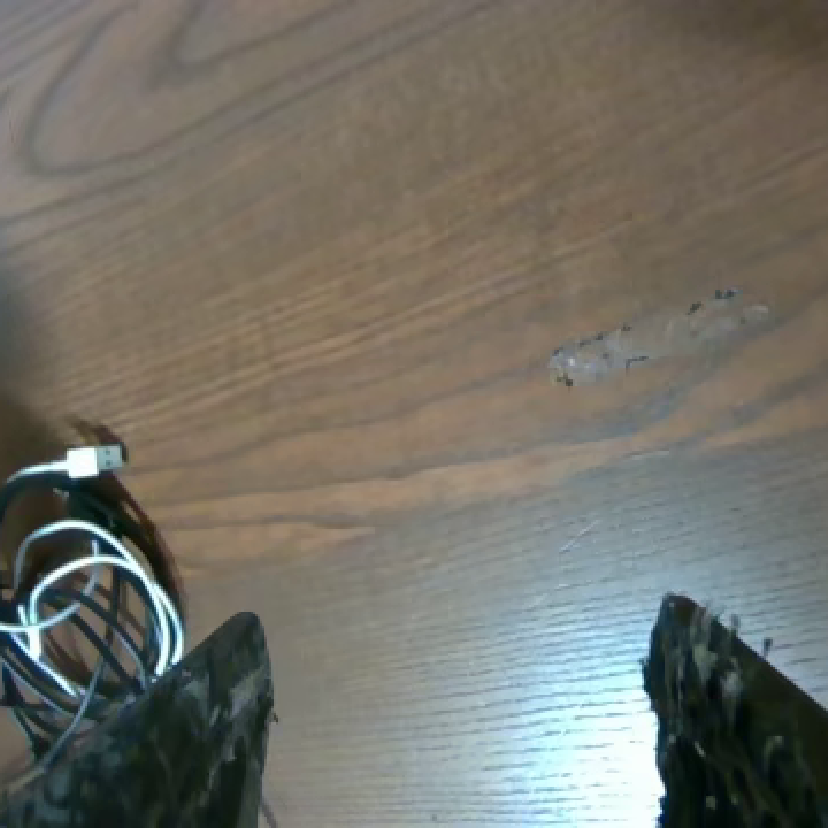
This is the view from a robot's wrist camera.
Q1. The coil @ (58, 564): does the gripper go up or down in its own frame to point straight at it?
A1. Shift down.

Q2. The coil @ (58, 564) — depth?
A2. The depth is 413 mm.

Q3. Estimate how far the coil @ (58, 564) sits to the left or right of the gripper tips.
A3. Estimate: 215 mm left.

